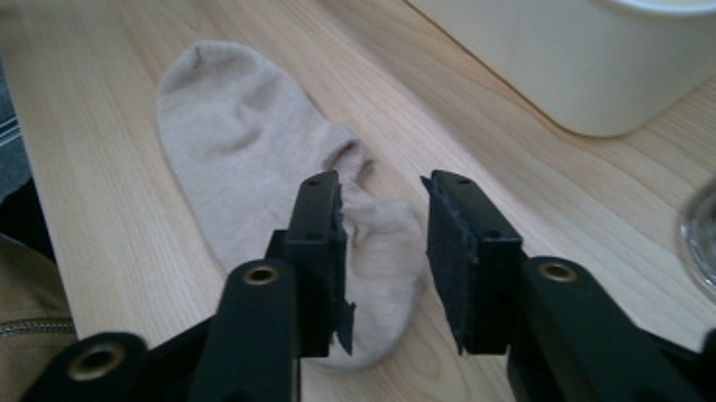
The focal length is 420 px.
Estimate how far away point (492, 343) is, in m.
0.08
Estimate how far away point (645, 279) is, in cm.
15.7
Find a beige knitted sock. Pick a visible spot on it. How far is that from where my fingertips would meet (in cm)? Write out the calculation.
Where the fingertips would meet: pixel (382, 200), depth ~ 11.2 cm
Beige knitted sock: pixel (248, 138), depth ~ 21.9 cm
Ahead = object depth - fingertip depth = 21.9 - 11.2 = 10.7 cm
Right of the fingertips ~ -6.1 cm
Down from the fingertips ~ -2.6 cm
Distance = sqrt(ahead**2 + right**2 + down**2) = sqrt(10.7**2 + (-6.1)**2 + (-2.6)**2) = 12.6 cm
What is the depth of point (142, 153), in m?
0.23
